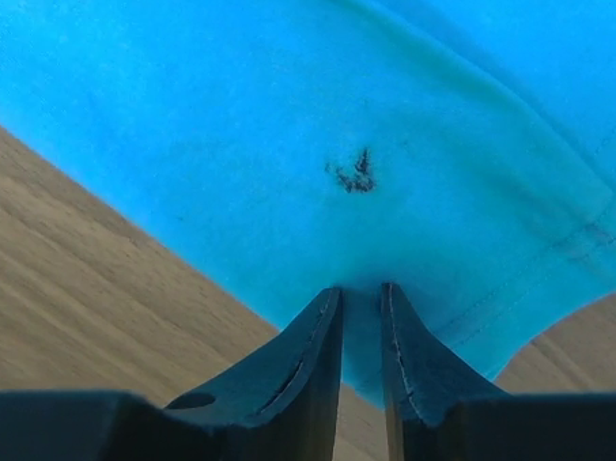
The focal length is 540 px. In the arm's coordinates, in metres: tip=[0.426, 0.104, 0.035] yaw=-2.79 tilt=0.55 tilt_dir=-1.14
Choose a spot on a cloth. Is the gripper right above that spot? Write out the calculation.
Cloth: at (426, 95)
Going straight down, the gripper lands at: (360, 299)
Offset right in the picture ~ 0.017 m
Offset up in the picture ~ 0.055 m
Picture right, in the arm's axes = (cos(yaw), sin(yaw)) = (cos(-2.79), sin(-2.79)) = (-0.939, -0.344)
Picture up, in the arm's axes = (-sin(yaw), cos(yaw)) = (0.344, -0.939)
Move = offset right * picture right + offset up * picture up = 0.017 * (-0.939, -0.344) + 0.055 * (0.344, -0.939) = (0.003, -0.057) m
New position = tip + move = (0.426, 0.104) + (0.003, -0.057) = (0.429, 0.047) m
Length of the move = sqrt(0.003**2 + (-0.057)**2) = 0.057 m
Lined up (within 0.02 m)? 0.057 >= 0.02, so no
